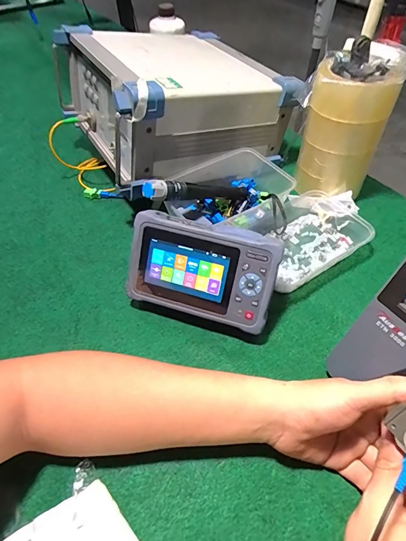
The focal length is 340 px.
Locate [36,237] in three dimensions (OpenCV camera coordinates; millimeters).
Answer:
(-248, -49, 511)

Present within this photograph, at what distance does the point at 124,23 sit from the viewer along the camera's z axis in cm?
104.4

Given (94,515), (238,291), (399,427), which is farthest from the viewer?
(238,291)

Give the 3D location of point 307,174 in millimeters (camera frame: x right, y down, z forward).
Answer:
(164, -152, 540)

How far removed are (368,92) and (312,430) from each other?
0.396 metres

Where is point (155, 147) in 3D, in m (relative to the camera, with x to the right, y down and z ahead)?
(-0.062, -0.162, 0.451)

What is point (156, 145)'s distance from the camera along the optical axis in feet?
1.480

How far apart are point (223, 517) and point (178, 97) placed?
44.9 centimetres

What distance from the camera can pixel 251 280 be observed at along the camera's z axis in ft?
1.223

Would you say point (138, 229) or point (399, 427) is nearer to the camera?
point (399, 427)

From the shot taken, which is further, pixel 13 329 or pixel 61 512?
pixel 13 329

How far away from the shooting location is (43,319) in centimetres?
42.4

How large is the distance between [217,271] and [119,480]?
0.732 ft

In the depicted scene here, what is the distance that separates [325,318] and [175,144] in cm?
30.1

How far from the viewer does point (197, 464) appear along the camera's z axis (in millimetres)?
326

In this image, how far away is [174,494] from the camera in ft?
1.018

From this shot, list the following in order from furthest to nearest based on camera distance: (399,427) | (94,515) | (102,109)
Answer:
(102,109)
(94,515)
(399,427)

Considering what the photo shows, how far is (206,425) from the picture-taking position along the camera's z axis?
0.980 ft

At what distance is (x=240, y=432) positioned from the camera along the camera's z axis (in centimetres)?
30.0

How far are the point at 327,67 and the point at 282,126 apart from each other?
110 mm

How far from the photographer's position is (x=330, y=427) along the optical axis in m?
0.280

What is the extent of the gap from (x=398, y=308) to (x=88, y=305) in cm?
34.3

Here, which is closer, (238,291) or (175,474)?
(175,474)
